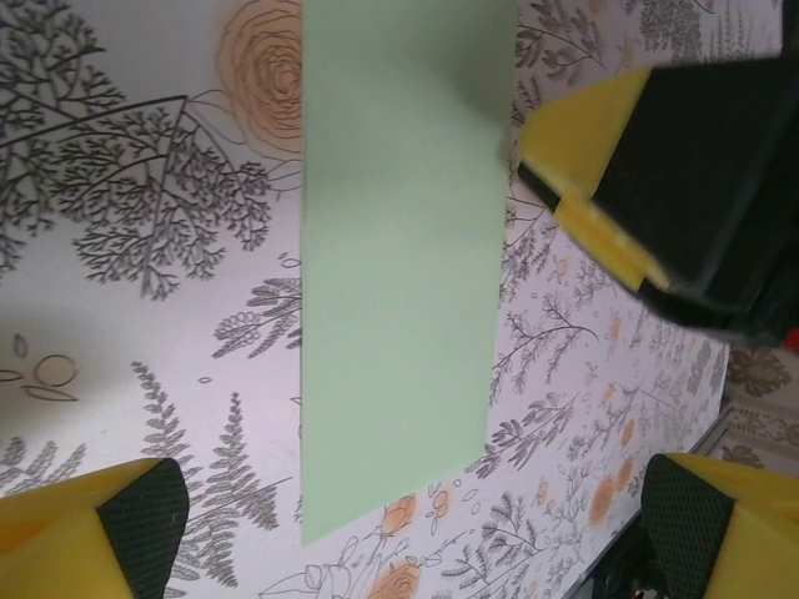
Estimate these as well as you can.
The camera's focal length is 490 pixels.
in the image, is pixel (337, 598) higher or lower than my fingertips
Pixel (337, 598) is lower in the image.
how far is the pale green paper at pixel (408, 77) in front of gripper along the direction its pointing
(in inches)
Looks like 4 inches.
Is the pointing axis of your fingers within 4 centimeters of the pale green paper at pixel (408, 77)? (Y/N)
N
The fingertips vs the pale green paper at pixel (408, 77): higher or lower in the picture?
The fingertips are lower in the picture.
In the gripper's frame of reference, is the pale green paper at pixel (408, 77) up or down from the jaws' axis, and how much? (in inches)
It's 3 inches up.
